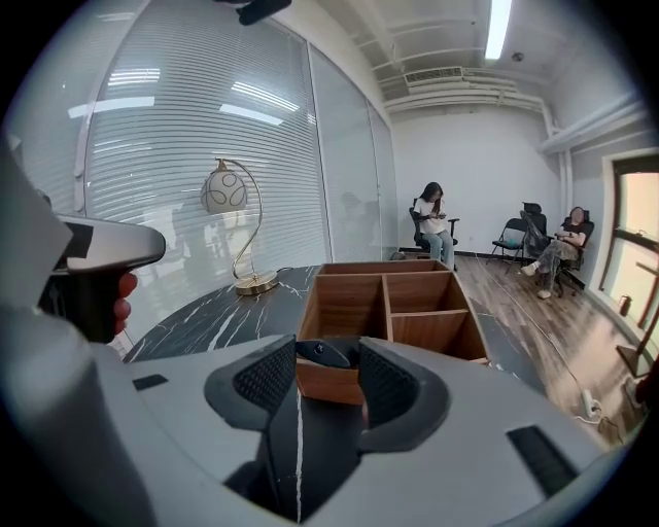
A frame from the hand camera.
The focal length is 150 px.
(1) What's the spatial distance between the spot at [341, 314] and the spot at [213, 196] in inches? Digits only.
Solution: 15.4
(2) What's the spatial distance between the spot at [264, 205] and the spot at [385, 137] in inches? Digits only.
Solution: 99.8
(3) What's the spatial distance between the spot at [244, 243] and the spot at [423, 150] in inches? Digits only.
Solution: 125.9
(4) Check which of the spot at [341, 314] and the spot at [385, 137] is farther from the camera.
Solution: spot at [385, 137]
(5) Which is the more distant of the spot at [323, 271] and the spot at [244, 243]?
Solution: spot at [244, 243]
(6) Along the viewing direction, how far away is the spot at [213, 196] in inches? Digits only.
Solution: 12.2
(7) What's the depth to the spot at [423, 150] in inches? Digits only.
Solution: 85.5
